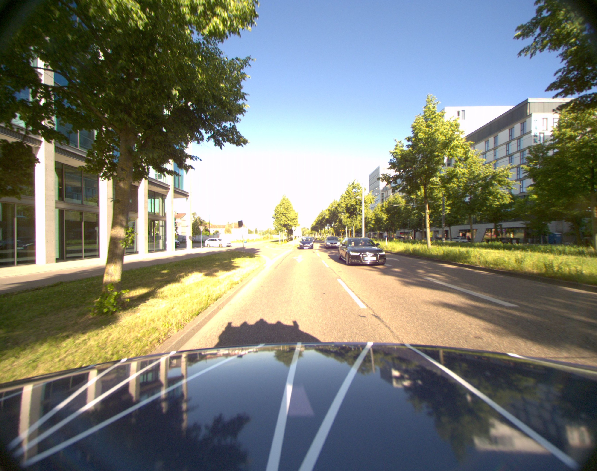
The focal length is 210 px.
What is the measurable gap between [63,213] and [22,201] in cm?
1665

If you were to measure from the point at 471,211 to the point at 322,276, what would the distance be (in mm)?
24347

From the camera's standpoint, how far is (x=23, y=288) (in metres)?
7.05

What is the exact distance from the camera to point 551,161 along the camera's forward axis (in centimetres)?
1547

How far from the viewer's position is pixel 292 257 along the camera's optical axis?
642 inches

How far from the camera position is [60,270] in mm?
10600

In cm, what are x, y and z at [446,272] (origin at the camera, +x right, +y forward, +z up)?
(660, 942, -157)

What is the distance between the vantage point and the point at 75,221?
1662cm

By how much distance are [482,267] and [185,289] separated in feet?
38.1

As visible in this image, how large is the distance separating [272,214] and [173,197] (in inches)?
825

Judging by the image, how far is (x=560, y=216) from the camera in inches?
925

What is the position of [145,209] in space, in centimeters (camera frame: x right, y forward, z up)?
(-1439, 1961, 265)

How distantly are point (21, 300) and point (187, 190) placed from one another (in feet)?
79.6

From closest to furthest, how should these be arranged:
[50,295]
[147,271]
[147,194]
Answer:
[50,295] → [147,271] → [147,194]

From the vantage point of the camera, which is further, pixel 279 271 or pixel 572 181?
pixel 572 181

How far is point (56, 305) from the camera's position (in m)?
5.07

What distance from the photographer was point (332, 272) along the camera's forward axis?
31.7ft

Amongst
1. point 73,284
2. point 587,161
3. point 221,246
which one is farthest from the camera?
point 221,246

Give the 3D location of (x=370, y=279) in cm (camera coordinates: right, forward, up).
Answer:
(273, 807, -161)

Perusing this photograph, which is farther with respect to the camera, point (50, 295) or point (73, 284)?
point (73, 284)

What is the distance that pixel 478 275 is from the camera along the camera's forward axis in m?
8.64

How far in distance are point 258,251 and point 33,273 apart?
15.5 meters

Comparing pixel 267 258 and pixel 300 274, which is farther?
pixel 267 258
